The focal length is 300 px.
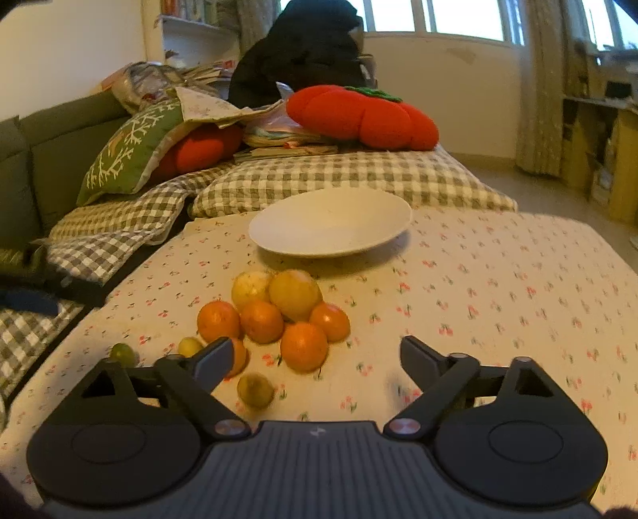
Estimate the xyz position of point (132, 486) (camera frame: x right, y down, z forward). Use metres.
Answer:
(-0.032, 0.037, 0.033)

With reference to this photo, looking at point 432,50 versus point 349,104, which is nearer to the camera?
point 349,104

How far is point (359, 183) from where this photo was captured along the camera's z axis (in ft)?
1.612

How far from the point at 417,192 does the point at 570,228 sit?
29.6cm

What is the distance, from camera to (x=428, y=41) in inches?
65.05

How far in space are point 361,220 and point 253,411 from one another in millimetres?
302

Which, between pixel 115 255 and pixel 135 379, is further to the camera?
pixel 115 255

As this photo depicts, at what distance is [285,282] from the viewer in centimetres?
26.4

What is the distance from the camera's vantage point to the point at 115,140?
1.814 feet

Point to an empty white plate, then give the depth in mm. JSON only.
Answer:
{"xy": [331, 230], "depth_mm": 419}

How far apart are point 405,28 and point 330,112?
203.7cm

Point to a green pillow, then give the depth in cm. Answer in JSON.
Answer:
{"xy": [132, 152], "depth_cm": 52.3}

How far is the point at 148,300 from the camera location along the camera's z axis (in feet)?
1.128

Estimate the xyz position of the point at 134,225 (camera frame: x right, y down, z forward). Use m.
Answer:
(-0.353, -0.089, 0.495)

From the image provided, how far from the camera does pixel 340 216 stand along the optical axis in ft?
1.436

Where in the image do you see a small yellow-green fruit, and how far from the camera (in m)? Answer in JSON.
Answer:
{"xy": [255, 389], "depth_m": 0.197}

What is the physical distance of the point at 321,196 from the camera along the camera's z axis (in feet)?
1.509

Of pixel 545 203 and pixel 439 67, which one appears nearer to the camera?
pixel 545 203

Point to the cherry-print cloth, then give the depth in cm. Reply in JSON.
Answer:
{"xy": [499, 304], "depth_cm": 26.5}

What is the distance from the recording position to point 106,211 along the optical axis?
55.8 cm

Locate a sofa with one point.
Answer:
(40,160)

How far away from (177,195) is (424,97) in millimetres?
2169
